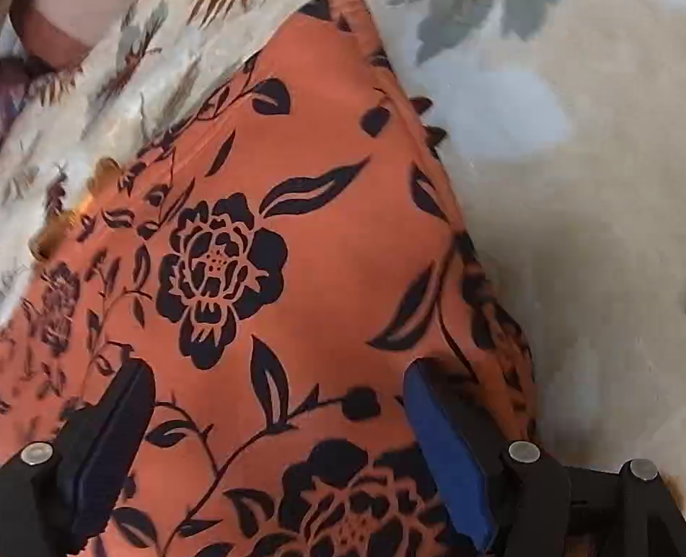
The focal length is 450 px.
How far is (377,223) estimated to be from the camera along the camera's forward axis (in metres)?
0.140

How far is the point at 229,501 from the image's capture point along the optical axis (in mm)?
140

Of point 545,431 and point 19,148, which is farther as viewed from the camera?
point 19,148

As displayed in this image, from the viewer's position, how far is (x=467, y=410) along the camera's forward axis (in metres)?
0.095

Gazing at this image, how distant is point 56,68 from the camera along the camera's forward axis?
20.50 inches

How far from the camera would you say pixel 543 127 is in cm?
14.2

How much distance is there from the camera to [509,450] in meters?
0.082

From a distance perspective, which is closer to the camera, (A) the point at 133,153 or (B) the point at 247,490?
(B) the point at 247,490

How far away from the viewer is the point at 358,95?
157 mm

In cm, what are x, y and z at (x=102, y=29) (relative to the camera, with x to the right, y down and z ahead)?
(-32.0, -34.2, 47.2)

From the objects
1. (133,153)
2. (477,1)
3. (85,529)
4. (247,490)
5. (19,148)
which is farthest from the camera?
(19,148)

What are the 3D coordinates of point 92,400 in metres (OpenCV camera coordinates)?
(-0.142, 0.074, 0.222)

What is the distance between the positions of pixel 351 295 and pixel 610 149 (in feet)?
0.331

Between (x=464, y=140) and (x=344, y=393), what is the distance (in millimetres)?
102

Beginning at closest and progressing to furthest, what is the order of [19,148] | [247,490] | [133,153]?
[247,490] → [133,153] → [19,148]

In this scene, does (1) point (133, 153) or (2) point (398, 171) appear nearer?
(2) point (398, 171)

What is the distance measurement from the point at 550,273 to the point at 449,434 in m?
0.068

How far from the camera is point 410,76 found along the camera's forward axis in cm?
18.4

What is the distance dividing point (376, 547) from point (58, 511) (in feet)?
0.274

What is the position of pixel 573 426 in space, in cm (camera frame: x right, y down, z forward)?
(6.9, 4.4, 11.5)

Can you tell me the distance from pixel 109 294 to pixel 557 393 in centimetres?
23.1

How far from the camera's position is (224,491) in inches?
5.63

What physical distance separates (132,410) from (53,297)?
0.864 ft
